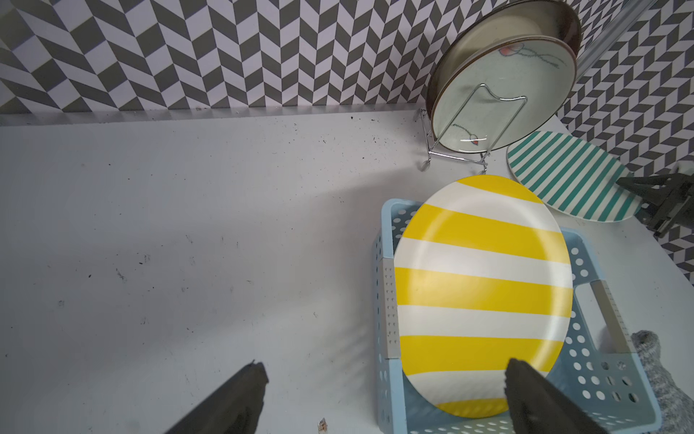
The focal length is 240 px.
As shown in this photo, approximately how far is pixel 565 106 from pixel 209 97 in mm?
852

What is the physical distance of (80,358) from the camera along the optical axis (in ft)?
0.688

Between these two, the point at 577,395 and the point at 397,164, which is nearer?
the point at 577,395

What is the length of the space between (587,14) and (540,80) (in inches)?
14.69

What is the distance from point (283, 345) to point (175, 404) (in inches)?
3.82

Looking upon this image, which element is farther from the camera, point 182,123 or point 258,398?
point 182,123

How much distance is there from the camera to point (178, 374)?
0.222 meters

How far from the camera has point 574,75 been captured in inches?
11.66

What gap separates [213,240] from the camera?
281mm

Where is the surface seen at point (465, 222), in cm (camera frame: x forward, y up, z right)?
(27.7, 0.6, 11.7)

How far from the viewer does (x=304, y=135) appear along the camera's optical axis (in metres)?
0.391

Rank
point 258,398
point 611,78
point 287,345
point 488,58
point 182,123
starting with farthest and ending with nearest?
point 611,78 > point 182,123 > point 488,58 > point 287,345 > point 258,398

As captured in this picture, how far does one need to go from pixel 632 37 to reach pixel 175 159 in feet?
3.037

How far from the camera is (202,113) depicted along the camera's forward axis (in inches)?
13.71

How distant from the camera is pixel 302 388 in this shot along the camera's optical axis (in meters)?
0.241

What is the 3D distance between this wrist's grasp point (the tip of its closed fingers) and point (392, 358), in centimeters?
13.2

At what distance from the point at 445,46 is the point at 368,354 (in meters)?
0.482

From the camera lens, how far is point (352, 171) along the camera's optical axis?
1.269ft

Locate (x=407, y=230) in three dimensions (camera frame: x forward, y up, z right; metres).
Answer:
(0.265, -0.003, 0.050)

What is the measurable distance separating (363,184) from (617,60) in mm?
691

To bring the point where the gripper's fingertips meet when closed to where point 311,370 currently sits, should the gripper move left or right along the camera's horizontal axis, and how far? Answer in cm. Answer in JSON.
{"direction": "left", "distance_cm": 5.3}

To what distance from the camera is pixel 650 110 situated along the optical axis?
1.758ft

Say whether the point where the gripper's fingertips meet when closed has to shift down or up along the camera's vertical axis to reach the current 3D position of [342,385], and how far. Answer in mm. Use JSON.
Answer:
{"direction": "down", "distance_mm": 102}

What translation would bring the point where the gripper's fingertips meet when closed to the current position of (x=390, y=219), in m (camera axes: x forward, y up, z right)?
(0.166, 0.059, 0.031)

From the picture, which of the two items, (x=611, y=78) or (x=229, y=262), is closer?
(x=229, y=262)

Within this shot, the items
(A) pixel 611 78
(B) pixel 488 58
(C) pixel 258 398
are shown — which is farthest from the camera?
(A) pixel 611 78

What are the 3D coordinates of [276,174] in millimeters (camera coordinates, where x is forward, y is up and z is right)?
(345, 70, -121)
